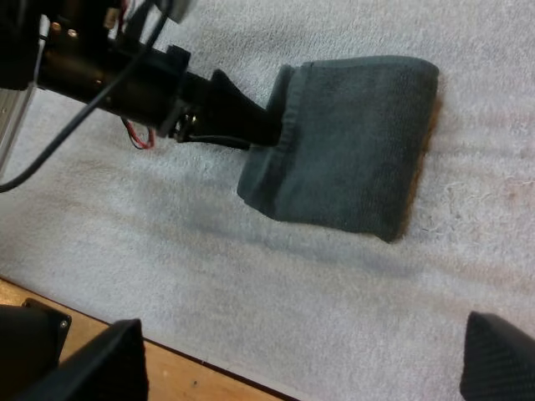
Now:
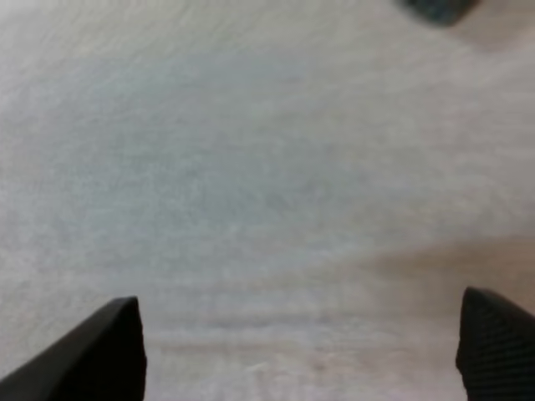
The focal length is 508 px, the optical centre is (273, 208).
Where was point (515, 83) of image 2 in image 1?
out of view
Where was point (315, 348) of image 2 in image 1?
[509, 176]
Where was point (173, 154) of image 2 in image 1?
out of view
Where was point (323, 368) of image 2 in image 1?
[514, 193]
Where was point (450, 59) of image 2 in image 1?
out of view
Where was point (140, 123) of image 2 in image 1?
out of view
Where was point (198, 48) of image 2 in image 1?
out of view
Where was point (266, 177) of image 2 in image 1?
[494, 25]
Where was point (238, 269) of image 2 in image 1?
[448, 102]
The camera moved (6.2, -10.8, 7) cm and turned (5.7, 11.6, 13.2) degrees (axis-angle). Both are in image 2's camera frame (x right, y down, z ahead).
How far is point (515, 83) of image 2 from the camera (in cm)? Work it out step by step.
Match in image 1: out of view, so can't triangulate
Depth ~ 33.6 cm
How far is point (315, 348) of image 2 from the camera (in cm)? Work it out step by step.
Match in image 1: (509, 176)
Lens distortion: small
With the camera's turn undone = (509, 176) rotated by (-5.7, -11.6, -13.2) degrees = (386, 189)
Disparity in y = 189 - 348 = -159 px
Pixels from centre = 189 - 208 = -19 px
Depth = (focal length * move down - pixels from centre * move ahead) / disparity = (508 * (-10.8) - (-19) * 7) / (-159) = (-5486.4 - (-133)) / (-159) = -5353.4 / (-159) = 33.7 cm
